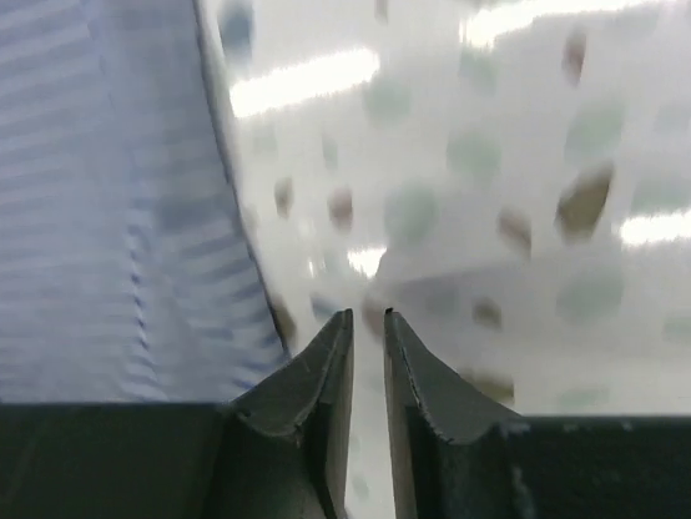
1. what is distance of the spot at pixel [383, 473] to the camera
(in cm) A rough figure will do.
about 19 cm
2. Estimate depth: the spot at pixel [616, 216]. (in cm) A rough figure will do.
about 13 cm
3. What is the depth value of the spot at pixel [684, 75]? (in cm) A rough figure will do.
about 12 cm
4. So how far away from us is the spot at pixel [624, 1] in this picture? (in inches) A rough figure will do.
about 5 in
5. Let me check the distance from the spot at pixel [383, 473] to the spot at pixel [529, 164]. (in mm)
about 132 mm
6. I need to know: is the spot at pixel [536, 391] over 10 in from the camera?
no
